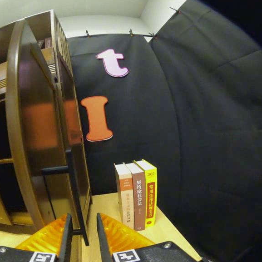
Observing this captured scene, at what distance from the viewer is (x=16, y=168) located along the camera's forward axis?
3.15 inches

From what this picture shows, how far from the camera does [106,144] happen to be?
890 mm

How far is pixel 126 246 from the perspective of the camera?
0.069 metres

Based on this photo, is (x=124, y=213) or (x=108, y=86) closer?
(x=124, y=213)

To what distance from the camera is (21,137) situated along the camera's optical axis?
8.6 cm

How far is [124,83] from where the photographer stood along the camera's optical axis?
965mm

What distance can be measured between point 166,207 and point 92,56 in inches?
54.06

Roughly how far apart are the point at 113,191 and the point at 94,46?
3.995 feet

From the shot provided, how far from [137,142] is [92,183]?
410 mm

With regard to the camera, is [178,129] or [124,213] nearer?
[124,213]

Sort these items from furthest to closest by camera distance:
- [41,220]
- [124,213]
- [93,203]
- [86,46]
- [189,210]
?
[86,46], [189,210], [93,203], [124,213], [41,220]

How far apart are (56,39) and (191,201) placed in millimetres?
1244

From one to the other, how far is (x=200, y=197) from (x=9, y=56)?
1075 mm

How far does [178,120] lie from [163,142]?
0.213m

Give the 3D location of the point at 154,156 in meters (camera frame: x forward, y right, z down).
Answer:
(0.955, 0.160, 0.184)

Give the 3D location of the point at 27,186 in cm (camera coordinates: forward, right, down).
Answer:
(8.3, -7.7, 4.8)

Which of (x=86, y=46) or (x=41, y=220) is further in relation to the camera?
(x=86, y=46)

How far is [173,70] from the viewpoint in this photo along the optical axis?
96.7 cm

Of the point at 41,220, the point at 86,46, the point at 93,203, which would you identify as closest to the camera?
the point at 41,220

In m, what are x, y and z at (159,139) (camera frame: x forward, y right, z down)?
(0.973, 0.195, 0.057)

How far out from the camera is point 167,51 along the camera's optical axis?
971mm

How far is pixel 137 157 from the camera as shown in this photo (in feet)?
3.060

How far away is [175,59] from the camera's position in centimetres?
92.0
